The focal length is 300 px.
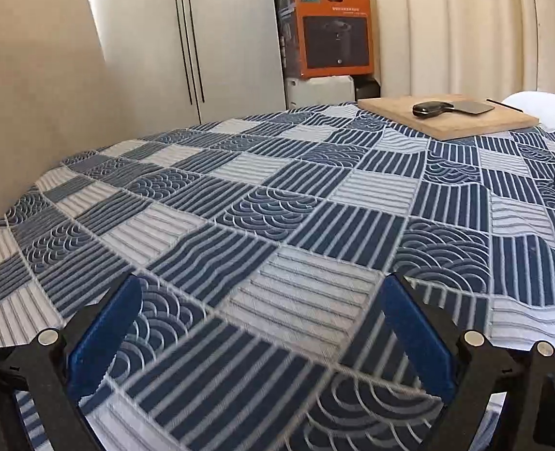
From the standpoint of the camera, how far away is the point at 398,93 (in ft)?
4.284

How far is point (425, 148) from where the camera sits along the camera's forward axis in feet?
1.159

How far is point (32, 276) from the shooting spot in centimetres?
19.2

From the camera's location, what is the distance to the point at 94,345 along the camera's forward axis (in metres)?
0.070

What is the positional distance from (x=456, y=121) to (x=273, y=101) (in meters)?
1.316

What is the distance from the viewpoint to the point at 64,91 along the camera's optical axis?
1.617 ft

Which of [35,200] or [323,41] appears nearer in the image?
[35,200]

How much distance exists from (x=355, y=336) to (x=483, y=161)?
30.3cm

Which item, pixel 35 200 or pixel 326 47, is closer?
pixel 35 200

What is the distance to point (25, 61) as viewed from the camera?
1.054 feet

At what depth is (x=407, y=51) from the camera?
1116 millimetres

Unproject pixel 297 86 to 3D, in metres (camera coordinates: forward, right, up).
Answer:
(1.439, 0.111, 0.720)

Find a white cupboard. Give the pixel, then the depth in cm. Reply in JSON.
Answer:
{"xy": [184, 12], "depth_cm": 116.5}

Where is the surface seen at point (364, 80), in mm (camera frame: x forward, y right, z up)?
(1440, 485, 775)

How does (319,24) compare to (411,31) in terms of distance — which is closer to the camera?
(411,31)

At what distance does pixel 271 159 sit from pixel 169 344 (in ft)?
0.873

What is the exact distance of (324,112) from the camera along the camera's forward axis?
546 millimetres

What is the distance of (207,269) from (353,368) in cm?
11.7
